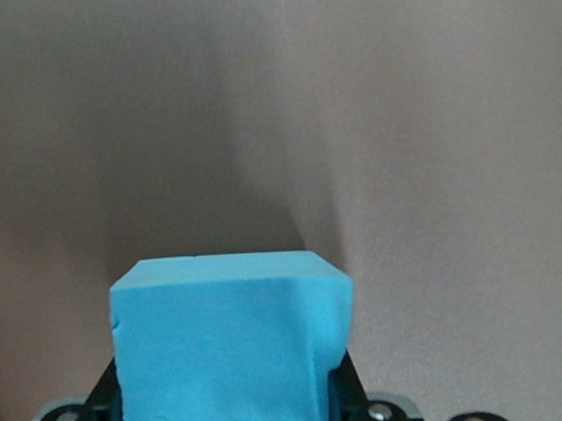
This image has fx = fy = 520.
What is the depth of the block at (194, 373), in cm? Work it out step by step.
Real size ≈ 5.2 cm
Endpoints: (118, 373), (326, 373)
Apparent size = 326 − 118 = 208 px
Depth = focal length × real size / apparent size = 520 × 5.2 / 208 = 13.0 cm
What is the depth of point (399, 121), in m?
0.20
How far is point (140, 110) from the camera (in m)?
0.20
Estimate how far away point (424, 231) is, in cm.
19.9
